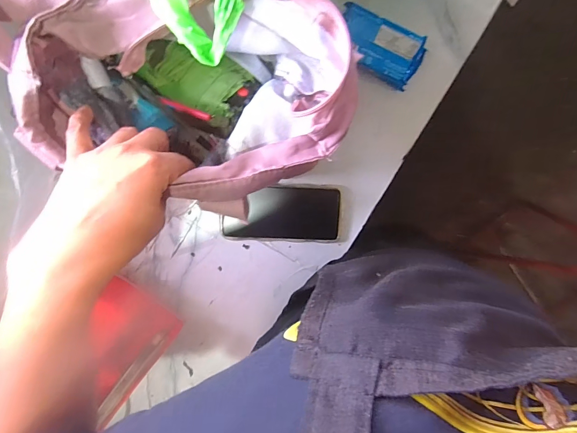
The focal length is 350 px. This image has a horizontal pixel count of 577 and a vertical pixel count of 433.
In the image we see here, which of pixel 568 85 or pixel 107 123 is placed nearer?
pixel 107 123

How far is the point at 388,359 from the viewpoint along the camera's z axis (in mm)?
167

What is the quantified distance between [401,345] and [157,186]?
0.181 meters

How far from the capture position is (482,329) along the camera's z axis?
0.203 m

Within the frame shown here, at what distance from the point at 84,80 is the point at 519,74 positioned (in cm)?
162.3

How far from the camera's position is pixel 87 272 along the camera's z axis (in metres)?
0.211

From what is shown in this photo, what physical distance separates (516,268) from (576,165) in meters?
0.460

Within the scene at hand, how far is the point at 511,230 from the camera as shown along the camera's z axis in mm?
1340

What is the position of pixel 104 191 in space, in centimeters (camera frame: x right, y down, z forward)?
(-11.8, -1.6, 22.1)

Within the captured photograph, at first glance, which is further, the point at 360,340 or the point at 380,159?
the point at 380,159

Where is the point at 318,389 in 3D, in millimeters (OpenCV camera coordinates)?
(13, 79, 160)

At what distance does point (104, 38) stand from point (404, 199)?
140.1cm

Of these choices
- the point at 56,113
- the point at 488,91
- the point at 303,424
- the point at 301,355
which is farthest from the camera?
the point at 488,91

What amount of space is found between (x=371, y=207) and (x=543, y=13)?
1.344m

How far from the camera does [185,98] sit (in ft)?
1.109

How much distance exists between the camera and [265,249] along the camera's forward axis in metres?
0.515

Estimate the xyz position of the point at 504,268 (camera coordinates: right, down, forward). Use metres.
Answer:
(0.744, 0.181, 1.238)

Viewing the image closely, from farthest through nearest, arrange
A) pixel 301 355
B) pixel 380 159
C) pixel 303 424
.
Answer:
pixel 380 159, pixel 301 355, pixel 303 424

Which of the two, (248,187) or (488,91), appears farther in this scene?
(488,91)

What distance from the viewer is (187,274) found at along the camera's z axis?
0.514m

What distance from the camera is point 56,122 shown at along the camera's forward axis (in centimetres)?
28.3

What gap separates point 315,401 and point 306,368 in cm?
1.6

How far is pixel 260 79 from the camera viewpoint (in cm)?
34.0
